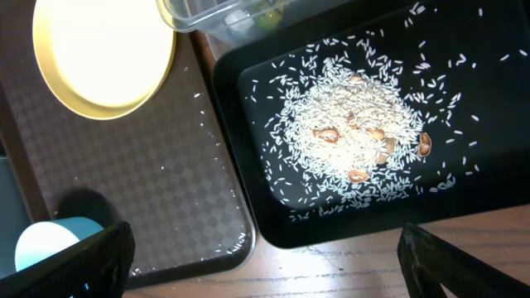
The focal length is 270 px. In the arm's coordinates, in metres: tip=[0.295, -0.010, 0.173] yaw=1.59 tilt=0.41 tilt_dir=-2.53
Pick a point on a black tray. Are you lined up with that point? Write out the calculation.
Black tray: pixel (489, 36)
Where the gripper would land: (306, 167)
Error right in the picture ≈ 0.147 m
Error up in the picture ≈ 0.115 m
Picture right, in the arm's axes = (cos(yaw), sin(yaw)) = (cos(1.59), sin(1.59)) = (-0.019, 1.000)
Picture up, in the arm's axes = (-sin(yaw), cos(yaw)) = (-1.000, -0.019)
Move = error right × picture right + error up × picture up = 0.147 × (-0.019, 1.000) + 0.115 × (-1.000, -0.019) = (-0.118, 0.145) m
New position = tip + move = (0.295, -0.010) + (-0.118, 0.145) = (0.177, 0.135) m
Distance to move = √((-0.118)² + 0.145²) = 0.187 m
Lined up (within 0.02 m)? 0.187 ≥ 0.02, so no
